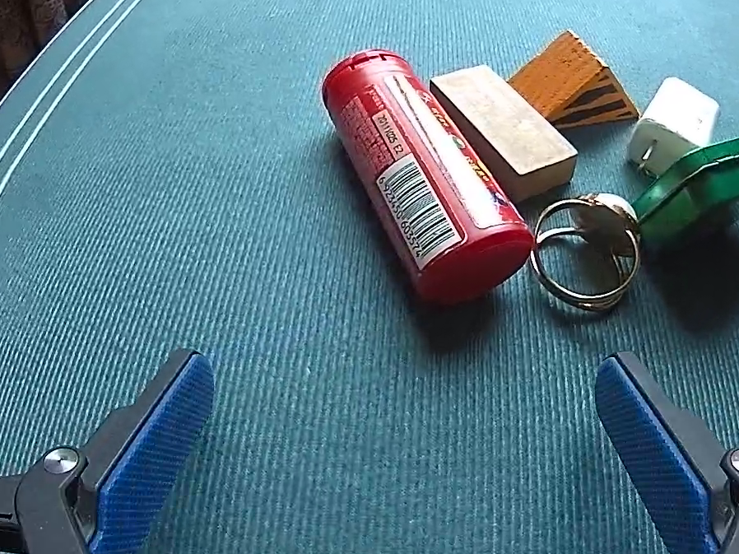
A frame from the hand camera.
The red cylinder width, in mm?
32 mm

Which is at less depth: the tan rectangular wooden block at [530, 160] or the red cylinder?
the red cylinder

